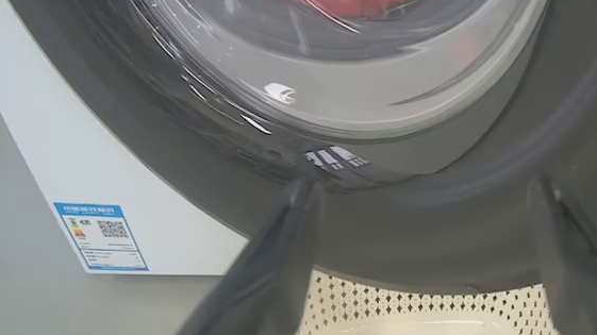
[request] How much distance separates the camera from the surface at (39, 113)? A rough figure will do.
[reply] 52cm.
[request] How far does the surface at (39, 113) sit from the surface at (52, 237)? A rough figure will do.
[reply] 29cm.
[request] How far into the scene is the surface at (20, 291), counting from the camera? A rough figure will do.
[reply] 70cm.
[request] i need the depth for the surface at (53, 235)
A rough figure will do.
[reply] 76cm.
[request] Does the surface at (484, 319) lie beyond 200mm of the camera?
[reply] Yes.
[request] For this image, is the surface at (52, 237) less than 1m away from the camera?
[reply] Yes.
